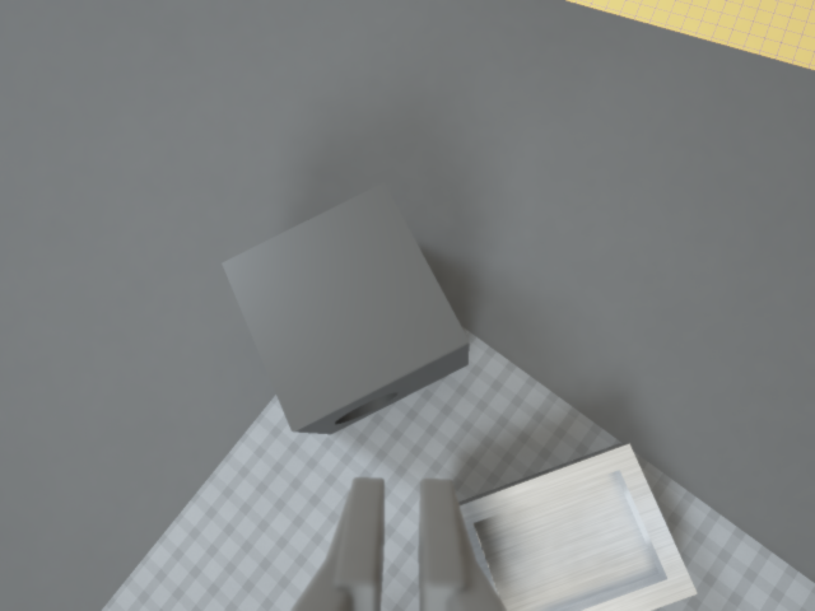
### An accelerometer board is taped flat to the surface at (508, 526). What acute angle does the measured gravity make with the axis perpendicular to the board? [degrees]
0°

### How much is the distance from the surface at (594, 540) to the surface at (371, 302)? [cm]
13.5 centimetres

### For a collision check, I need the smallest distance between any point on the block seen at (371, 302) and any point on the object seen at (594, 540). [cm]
5.2 centimetres

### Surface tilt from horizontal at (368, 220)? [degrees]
0°

